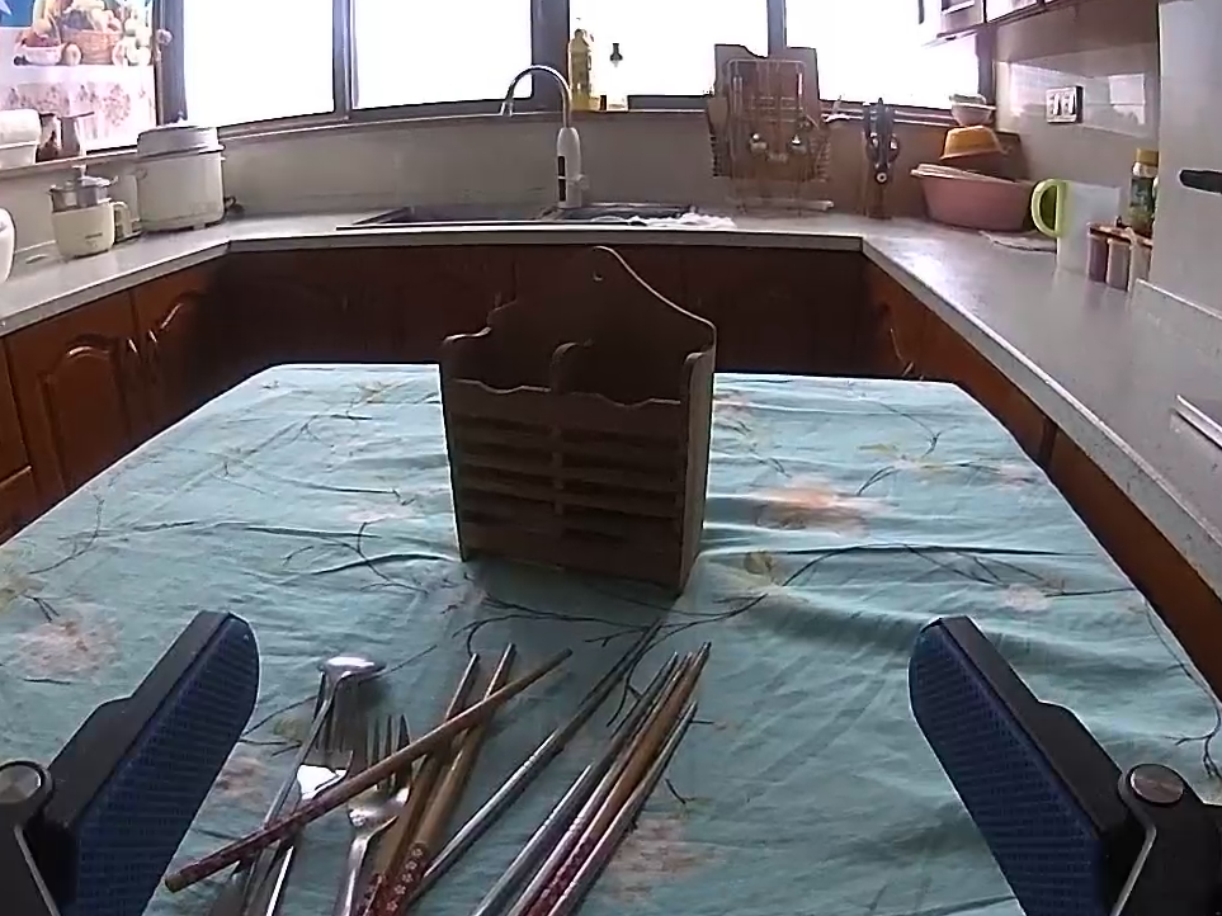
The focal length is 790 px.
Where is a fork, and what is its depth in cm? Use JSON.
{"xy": [376, 811], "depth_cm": 27.8}
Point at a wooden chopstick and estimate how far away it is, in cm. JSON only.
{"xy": [447, 731], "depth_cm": 31.8}
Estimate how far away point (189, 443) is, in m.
0.643
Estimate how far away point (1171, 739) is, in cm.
26.1
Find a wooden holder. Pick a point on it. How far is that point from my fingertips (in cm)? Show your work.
Where the fingertips would meet: pixel (586, 605), depth ≈ 12.9 cm
Wooden holder: pixel (580, 399), depth ≈ 41.4 cm
Forward = object depth − fingertip depth = 41.4 − 12.9 = 28.5 cm
Right of the fingertips ≈ -0.1 cm
Down from the fingertips ≈ -3.2 cm
Total distance = √(forward² + right² + down²) = √(28.5² + (-0.1)² + (-3.2)²) = 28.7 cm
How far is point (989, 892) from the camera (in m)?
0.214
